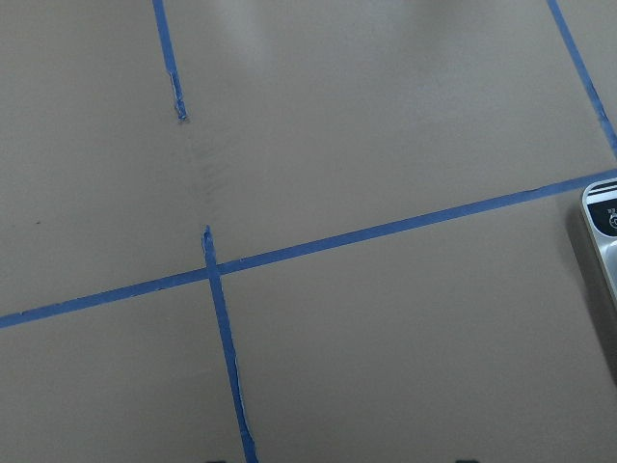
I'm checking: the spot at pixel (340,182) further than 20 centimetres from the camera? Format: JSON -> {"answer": true}
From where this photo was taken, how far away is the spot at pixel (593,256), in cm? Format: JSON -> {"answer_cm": 40.9}
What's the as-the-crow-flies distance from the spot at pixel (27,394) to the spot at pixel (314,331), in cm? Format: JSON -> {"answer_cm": 24.7}
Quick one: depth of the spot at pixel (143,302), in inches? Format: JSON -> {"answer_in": 15.5}
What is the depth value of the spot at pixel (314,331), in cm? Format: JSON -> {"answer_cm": 39.1}
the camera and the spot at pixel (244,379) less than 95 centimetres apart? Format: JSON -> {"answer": true}
